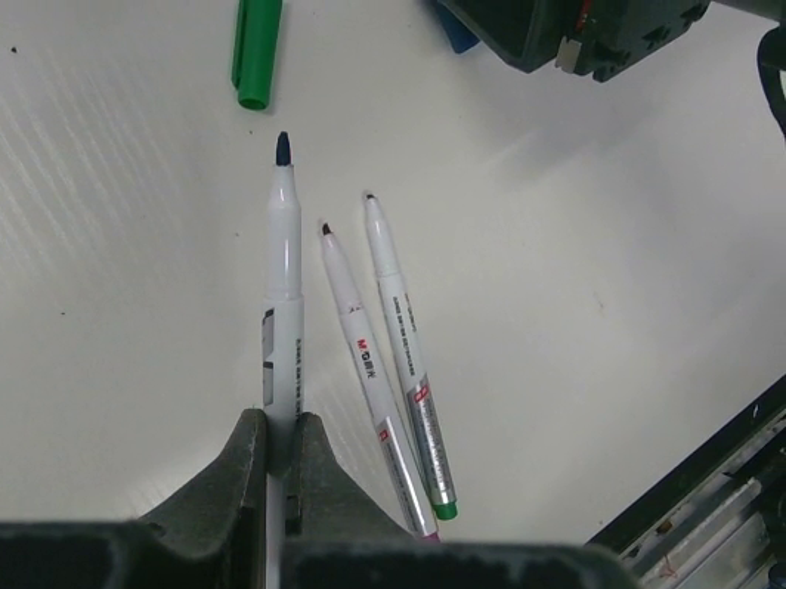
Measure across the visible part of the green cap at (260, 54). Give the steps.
True size: about 1.5 cm
Edge pixels: (233, 51), (276, 56)
Size in pixels = sqrt((276 - 233)^2 + (56 - 51)^2) = 43 px
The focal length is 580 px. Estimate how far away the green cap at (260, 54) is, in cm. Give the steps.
Distance from the camera = focal length * true size / size in pixels = 580 * 1.5 / 43 = 20.2 cm
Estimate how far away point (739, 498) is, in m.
0.299
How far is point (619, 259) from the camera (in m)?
0.266
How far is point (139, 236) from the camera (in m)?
0.191
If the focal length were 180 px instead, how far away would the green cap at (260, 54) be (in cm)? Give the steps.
Distance from the camera = focal length * true size / size in pixels = 180 * 1.5 / 43 = 6.3 cm
